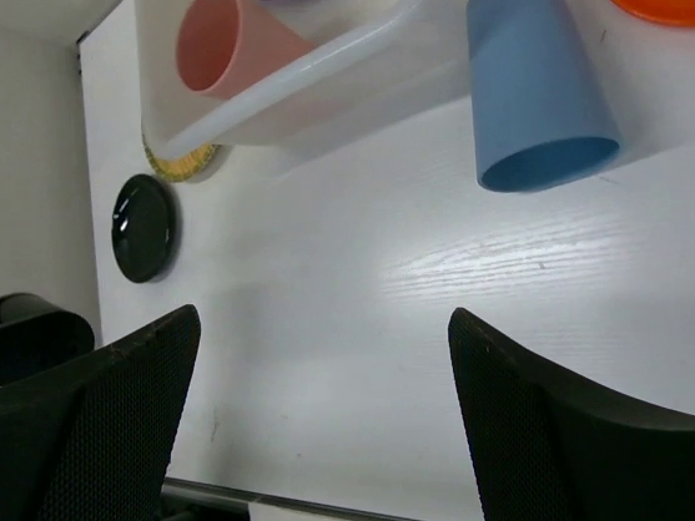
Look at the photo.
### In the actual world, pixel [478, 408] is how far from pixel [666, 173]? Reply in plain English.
Around 0.266 meters.

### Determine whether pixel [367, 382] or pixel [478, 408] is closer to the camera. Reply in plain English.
Looks like pixel [478, 408].

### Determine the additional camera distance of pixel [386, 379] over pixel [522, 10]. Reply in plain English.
My estimate is 0.132 meters.

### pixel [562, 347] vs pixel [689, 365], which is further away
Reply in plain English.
Pixel [562, 347] is the more distant one.

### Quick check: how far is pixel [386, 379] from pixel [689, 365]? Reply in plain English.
roughly 0.225 meters

